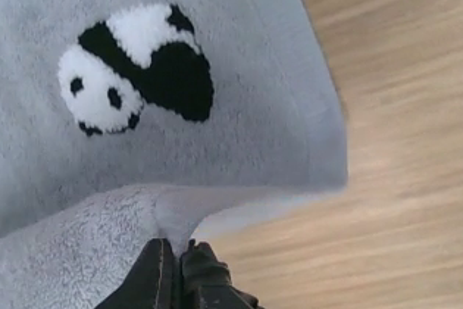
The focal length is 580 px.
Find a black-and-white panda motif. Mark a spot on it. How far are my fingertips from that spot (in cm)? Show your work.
Where the fingertips would meet: at (179, 254), depth ≈ 14.9 cm
Black-and-white panda motif: at (137, 59), depth ≈ 23.0 cm
Ahead = object depth - fingertip depth = 23.0 - 14.9 = 8.1 cm
Right of the fingertips ≈ -1.8 cm
Down from the fingertips ≈ -6.8 cm
Total distance = √(ahead² + right² + down²) = √(8.1² + (-1.8)² + (-6.8)²) = 10.7 cm
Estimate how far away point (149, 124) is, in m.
0.242
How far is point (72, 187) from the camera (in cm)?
26.6
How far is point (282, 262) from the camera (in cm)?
25.4
